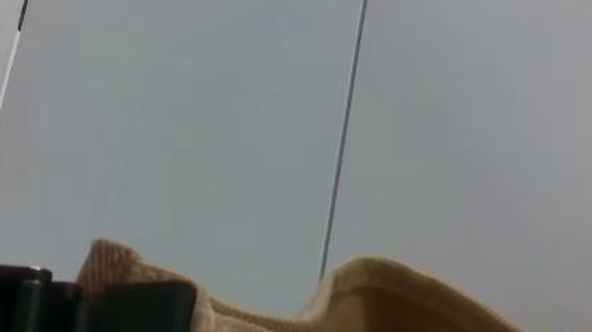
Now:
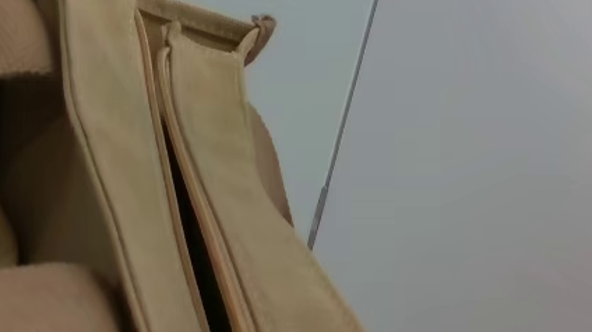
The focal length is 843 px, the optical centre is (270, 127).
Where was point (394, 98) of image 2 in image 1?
[370, 241]
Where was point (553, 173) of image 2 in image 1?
[537, 308]
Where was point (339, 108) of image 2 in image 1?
[317, 254]
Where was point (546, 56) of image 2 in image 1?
[514, 192]
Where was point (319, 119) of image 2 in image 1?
[297, 267]
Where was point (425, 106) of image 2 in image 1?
[402, 248]
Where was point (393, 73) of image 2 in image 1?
[366, 216]
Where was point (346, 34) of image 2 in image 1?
[316, 180]
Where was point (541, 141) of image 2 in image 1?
[521, 277]
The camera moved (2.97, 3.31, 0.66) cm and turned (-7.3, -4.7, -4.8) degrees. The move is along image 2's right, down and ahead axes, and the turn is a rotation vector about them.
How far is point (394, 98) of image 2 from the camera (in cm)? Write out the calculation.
Match in image 1: (370, 241)
Lens distortion: small
Corrected for the turn = (370, 241) rotated by (7.3, 4.7, 4.8) degrees = (434, 145)
Disparity in y = 145 - 98 = 47 px
Pixels from centre = 145 - 127 = 18 px
Depth = (focal length × move down - pixels from centre × move ahead) / disparity = (843 × 3.31 - 18 × 0.66) / 47 = (2790.33 - 11.88) / 47 = 2778.45 / 47 = 59.1 cm
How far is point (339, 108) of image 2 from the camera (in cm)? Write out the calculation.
Match in image 1: (317, 254)
Lens distortion: small
Corrected for the turn = (317, 254) rotated by (7.3, 4.7, 4.8) degrees = (380, 153)
Disparity in y = 153 - 108 = 45 px
Pixels from centre = 153 - 127 = 26 px
Depth = (focal length × move down - pixels from centre × move ahead) / disparity = (843 × 3.31 - 26 × 0.66) / 45 = (2790.33 - 17.16) / 45 = 2773.17 / 45 = 61.6 cm
